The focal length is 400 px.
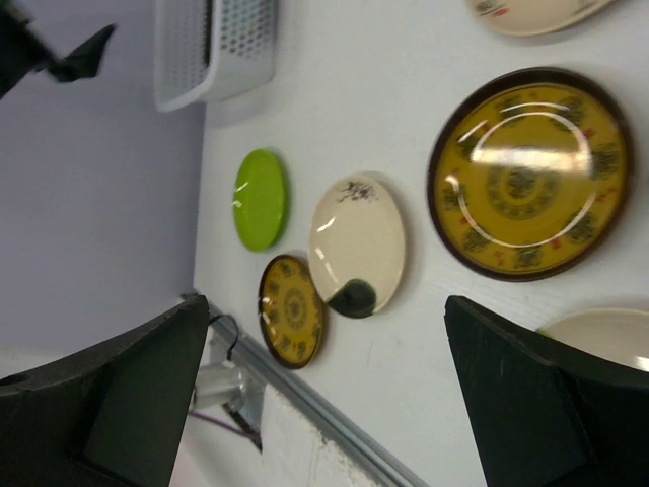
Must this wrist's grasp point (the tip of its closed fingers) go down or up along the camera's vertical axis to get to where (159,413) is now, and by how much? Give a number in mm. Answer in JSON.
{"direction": "down", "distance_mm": 22}

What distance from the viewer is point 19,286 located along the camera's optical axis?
2.309ft

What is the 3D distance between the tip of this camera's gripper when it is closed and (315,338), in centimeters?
34.6

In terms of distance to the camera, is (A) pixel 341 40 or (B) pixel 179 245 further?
(B) pixel 179 245

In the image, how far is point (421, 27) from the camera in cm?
36.7

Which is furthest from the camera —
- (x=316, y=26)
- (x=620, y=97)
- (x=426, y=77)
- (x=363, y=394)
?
(x=316, y=26)

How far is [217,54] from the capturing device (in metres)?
0.484

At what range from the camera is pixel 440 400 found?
35.2 centimetres

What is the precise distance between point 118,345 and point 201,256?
725 mm

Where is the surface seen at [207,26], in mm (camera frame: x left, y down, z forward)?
(210, -378, 681)

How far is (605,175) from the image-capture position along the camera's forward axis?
248mm

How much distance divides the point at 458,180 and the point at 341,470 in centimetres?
34.5

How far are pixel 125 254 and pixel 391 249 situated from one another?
60.9 centimetres

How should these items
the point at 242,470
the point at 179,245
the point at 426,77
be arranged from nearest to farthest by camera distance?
1. the point at 426,77
2. the point at 242,470
3. the point at 179,245

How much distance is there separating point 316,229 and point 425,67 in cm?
21.5

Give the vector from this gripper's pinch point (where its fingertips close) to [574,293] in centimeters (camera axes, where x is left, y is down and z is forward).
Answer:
(-16.7, 0.9, 11.8)

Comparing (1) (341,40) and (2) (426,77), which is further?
(1) (341,40)

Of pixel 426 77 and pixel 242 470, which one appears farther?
pixel 242 470

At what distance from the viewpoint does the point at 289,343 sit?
53.8cm

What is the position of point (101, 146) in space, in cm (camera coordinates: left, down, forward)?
(41.2, -18.1, 71.6)

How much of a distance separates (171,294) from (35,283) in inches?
9.56

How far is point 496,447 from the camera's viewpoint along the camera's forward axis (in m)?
0.106

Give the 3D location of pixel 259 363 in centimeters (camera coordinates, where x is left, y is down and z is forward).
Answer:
(10.7, 17.9, 60.5)

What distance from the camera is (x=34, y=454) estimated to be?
0.062m

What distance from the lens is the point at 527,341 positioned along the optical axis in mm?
97

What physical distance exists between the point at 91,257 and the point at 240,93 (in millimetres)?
423

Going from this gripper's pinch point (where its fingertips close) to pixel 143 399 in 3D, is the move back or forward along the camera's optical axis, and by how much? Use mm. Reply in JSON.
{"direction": "back", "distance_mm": 51}
